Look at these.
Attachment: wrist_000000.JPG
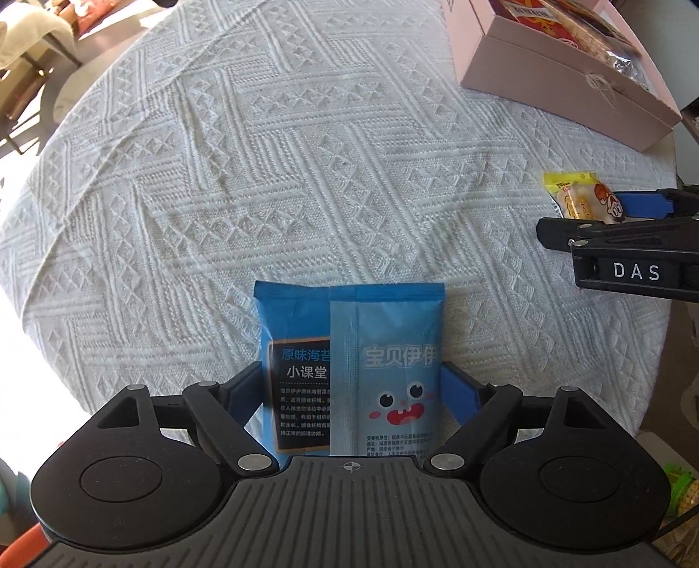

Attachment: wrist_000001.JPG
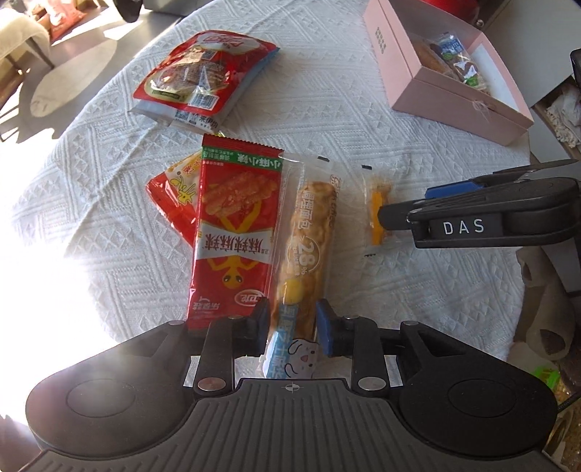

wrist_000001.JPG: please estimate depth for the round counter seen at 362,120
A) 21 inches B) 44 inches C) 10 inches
C) 10 inches
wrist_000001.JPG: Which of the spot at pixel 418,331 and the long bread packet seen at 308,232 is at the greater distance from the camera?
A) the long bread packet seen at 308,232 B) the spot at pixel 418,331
A) the long bread packet seen at 308,232
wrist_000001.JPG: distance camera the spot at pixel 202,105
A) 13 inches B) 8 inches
B) 8 inches
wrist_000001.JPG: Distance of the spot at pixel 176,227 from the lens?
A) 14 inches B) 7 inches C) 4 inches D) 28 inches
B) 7 inches
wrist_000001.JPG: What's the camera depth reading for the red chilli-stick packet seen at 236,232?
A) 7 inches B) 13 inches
A) 7 inches
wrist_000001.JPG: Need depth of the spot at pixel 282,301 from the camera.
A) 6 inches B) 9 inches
A) 6 inches
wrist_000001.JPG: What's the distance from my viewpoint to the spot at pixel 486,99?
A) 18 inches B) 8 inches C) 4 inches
B) 8 inches
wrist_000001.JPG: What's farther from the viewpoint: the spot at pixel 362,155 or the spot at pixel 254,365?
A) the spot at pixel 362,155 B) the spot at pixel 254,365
A) the spot at pixel 362,155
